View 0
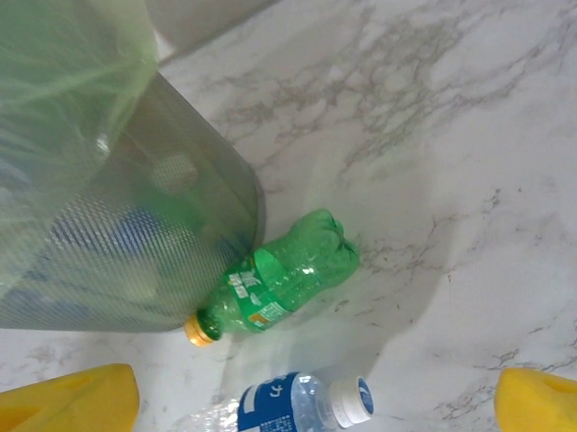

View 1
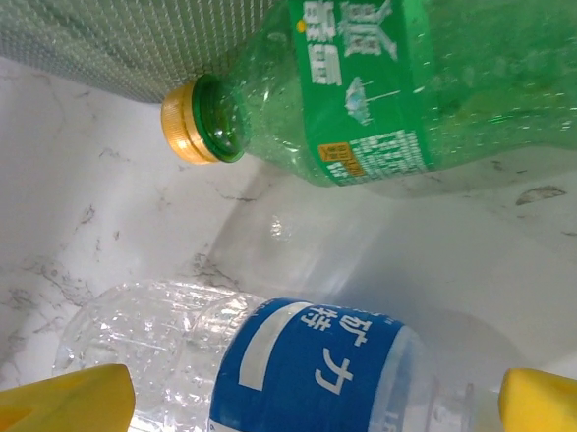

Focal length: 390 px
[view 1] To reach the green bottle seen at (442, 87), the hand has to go right.
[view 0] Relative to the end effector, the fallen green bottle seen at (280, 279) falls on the left.
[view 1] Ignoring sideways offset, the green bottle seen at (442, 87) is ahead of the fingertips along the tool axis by 0.028 m.
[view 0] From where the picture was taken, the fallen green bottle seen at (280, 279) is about 0.297 m away.
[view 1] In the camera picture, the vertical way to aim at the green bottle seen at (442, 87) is up.
